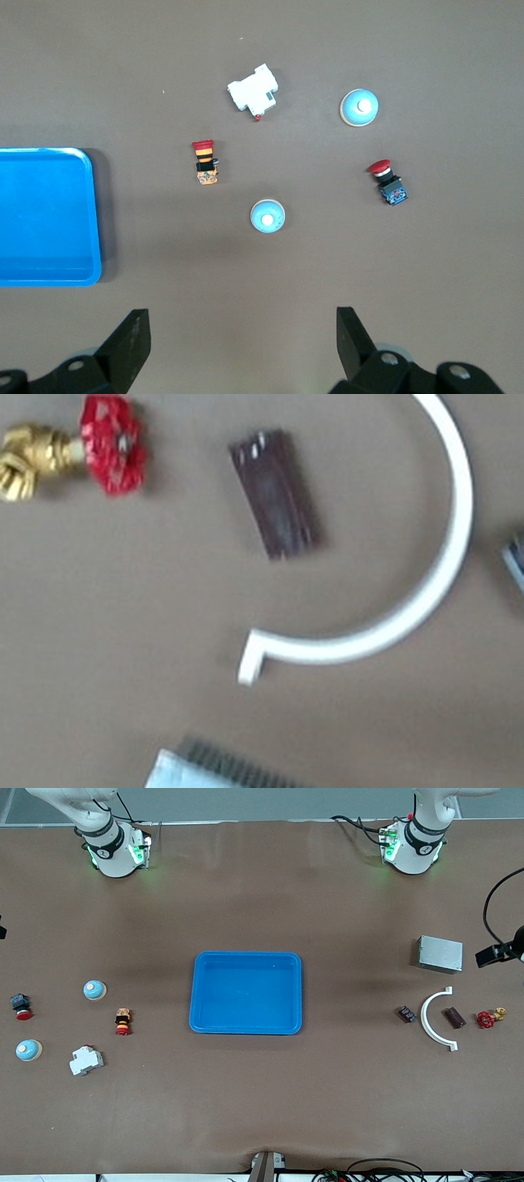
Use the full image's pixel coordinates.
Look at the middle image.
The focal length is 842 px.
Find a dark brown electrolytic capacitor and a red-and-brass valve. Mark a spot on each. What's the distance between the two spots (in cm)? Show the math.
Dark brown electrolytic capacitor: at (275, 494), depth ≈ 42.9 cm
Red-and-brass valve: at (72, 457), depth ≈ 41.7 cm
Gap across the image ≈ 10.2 cm
Depth gap = 42.9 − 41.7 = 1.2 cm
Distance = √(gap across the image² + depth gap²) = √(10.2² + 1.2²) = 10.3 cm
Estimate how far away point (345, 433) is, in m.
0.43
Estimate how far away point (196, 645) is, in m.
0.47
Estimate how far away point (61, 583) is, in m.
0.46
